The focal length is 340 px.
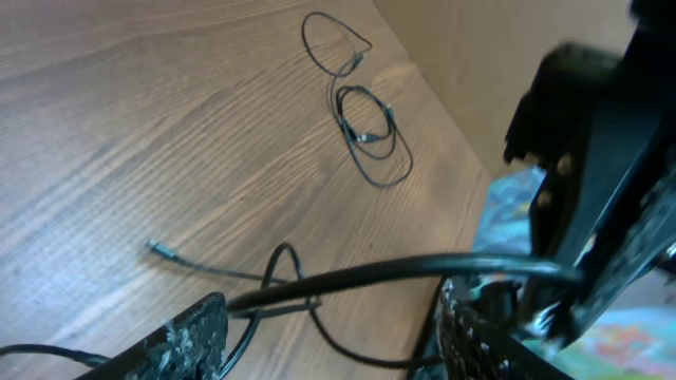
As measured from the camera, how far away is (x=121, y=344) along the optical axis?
0.304 meters

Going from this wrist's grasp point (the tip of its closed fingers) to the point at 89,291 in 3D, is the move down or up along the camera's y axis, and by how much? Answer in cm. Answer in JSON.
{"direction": "down", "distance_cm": 5.6}

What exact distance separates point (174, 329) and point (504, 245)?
1233 mm

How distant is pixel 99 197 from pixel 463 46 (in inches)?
33.12

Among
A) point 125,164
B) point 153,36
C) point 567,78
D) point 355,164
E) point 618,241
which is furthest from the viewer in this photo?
point 355,164

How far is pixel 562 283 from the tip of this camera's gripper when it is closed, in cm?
6.8

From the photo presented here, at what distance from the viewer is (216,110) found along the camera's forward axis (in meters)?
0.457

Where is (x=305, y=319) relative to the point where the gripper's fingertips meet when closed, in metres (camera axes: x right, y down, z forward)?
(-0.041, 0.130, 0.340)

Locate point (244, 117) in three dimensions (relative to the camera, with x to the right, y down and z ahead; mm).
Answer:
(-133, -103, 484)

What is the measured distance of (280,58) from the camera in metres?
0.579

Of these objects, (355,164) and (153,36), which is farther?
(355,164)

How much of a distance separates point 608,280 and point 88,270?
37.3 cm

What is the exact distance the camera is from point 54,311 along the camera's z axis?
283mm

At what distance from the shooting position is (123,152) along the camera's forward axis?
0.362 meters

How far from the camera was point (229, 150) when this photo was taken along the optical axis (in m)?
0.449

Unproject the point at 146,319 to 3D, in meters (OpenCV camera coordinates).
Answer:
(-0.183, 0.122, 0.323)

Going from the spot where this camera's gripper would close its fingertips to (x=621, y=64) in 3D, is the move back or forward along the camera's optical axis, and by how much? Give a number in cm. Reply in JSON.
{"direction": "forward", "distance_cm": 3.7}

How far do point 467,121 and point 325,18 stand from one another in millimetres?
486

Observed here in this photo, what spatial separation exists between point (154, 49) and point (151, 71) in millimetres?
36

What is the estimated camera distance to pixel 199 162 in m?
0.415

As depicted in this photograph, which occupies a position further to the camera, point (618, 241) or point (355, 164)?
point (355, 164)

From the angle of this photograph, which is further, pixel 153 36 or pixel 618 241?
pixel 153 36

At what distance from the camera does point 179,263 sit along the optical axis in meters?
0.360

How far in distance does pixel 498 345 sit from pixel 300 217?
43.0 centimetres

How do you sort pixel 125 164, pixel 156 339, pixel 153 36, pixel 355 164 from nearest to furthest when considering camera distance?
pixel 156 339 < pixel 125 164 < pixel 153 36 < pixel 355 164

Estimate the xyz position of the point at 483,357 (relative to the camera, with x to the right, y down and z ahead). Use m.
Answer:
(0.029, 0.034, 0.070)

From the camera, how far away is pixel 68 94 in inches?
13.65
